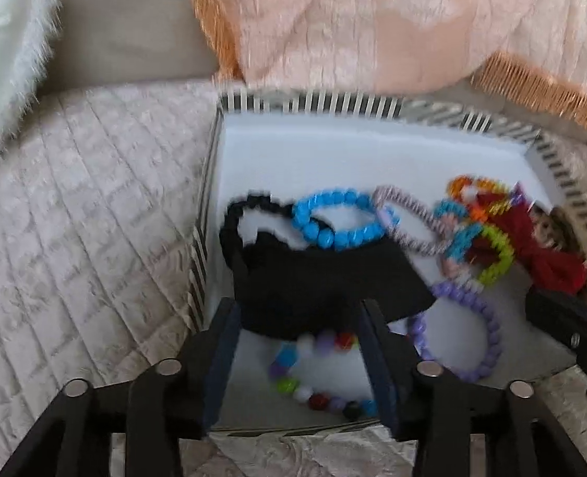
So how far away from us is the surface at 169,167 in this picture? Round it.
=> 23 centimetres
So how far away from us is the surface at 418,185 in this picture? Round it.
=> 24 centimetres
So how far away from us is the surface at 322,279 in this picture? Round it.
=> 15 centimetres
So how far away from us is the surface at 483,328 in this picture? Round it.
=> 18 centimetres
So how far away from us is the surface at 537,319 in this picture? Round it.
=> 13 centimetres
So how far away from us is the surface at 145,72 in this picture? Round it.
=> 33 centimetres
